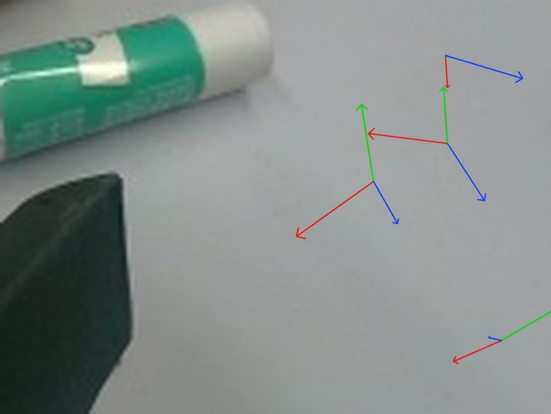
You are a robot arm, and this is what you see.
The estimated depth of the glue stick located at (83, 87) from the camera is 187 mm.
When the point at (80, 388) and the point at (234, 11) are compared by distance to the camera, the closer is the point at (80, 388).
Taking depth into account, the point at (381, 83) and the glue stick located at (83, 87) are 112 mm apart.
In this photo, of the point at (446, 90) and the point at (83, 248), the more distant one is the point at (446, 90).
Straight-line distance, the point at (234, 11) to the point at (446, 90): 94 mm.
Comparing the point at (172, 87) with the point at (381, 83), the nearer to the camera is the point at (172, 87).
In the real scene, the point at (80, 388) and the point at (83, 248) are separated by 16 mm, point to point.
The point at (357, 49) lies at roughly 264 mm from the camera.
